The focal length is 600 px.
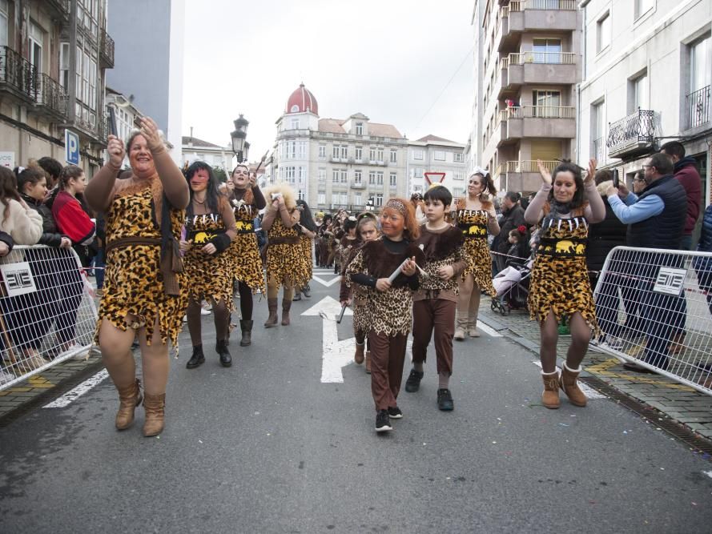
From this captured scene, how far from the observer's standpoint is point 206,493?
3161mm

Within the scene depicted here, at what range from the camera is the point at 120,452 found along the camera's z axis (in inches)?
148

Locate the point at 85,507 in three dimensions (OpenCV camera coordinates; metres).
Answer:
(-1.35, 1.20, 3.00)

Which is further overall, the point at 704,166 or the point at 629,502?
the point at 704,166

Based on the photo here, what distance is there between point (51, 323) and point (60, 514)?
9.82 feet

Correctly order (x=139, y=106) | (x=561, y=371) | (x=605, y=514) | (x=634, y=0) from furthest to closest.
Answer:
1. (x=139, y=106)
2. (x=634, y=0)
3. (x=561, y=371)
4. (x=605, y=514)

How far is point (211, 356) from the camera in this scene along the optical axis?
21.6 ft

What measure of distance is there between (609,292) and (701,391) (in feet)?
5.03

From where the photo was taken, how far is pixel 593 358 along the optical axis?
262 inches

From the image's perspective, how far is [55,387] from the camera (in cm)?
535

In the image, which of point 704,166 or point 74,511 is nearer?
point 74,511

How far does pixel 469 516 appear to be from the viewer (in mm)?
2935

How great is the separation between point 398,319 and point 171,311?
1611 mm

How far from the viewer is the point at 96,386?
17.5 ft

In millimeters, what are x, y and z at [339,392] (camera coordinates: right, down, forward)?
(-146, 1090, 5193)

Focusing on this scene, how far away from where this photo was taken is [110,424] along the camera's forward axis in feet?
14.1

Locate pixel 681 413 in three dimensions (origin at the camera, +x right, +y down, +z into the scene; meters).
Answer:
(2.51, 1.13, 4.60)

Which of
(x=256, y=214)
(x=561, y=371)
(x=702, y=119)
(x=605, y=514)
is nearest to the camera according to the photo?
(x=605, y=514)

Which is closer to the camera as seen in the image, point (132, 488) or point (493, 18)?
point (132, 488)

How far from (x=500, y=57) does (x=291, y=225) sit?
3337 cm

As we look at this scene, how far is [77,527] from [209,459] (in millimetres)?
927

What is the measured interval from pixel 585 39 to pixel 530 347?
784 inches

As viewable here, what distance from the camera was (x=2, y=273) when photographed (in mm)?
4751
